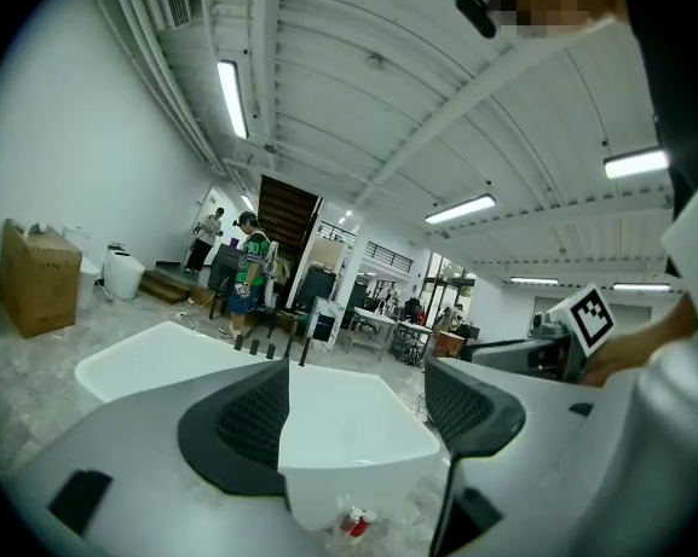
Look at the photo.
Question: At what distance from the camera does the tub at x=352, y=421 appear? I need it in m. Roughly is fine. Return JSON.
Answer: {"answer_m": 0.7}

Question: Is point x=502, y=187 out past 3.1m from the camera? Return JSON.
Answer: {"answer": false}

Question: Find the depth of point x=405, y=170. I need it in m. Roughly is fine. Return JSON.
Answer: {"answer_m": 2.3}

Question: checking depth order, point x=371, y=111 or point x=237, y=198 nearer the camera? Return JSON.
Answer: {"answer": "point x=371, y=111"}

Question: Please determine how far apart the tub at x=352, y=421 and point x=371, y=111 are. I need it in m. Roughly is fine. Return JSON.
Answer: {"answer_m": 2.5}

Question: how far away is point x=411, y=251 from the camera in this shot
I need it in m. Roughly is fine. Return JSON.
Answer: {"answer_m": 5.6}

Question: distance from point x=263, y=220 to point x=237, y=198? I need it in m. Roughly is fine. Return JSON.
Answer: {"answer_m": 2.0}

